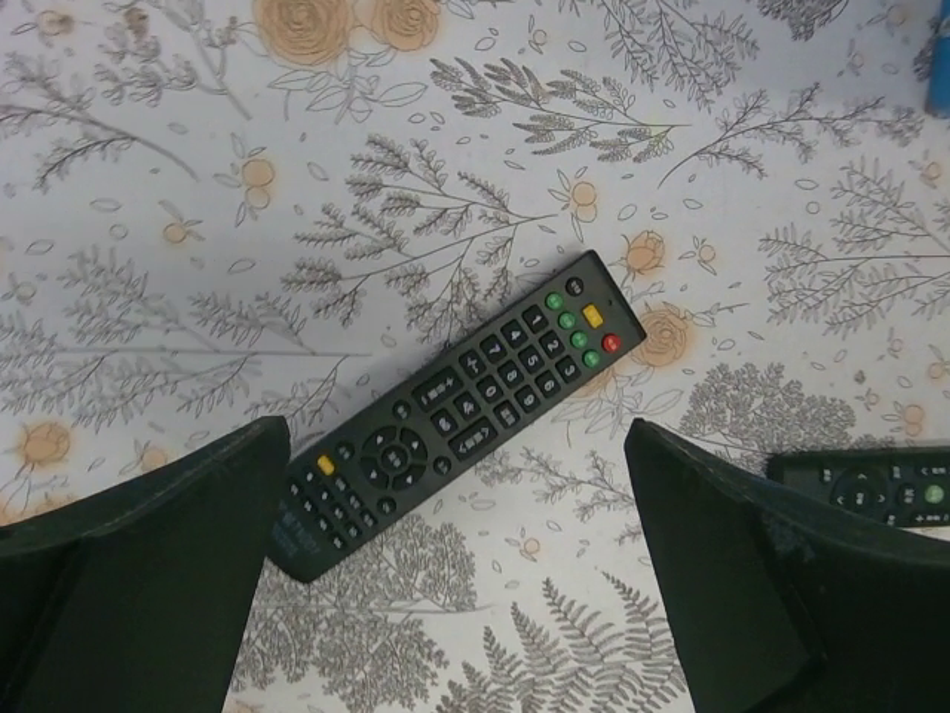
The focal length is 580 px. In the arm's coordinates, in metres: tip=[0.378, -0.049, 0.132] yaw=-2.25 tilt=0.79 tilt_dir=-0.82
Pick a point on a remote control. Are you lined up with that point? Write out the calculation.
Remote control: pixel (895, 486)
Where the gripper would land if lowered vertically: (430, 384)
Offset right in the image ~ 0.223 m
Offset up in the image ~ -0.054 m
Image right, in the arm's axes = (cos(yaw), sin(yaw)) = (cos(-2.25), sin(-2.25)) = (-0.628, -0.778)
Image up, in the arm's axes = (-sin(yaw), cos(yaw)) = (0.778, -0.628)
Move = offset right * image right + offset up * image up = 0.223 * (-0.628, -0.778) + (-0.054) * (0.778, -0.628) = (-0.182, -0.140) m
Target = tip + move = (0.378, -0.049) + (-0.182, -0.140) = (0.196, -0.189) m
Length of the move = sqrt((-0.182)**2 + (-0.140)**2) = 0.230 m
Lined up (within 0.02 m)? 0.230 >= 0.02, so no
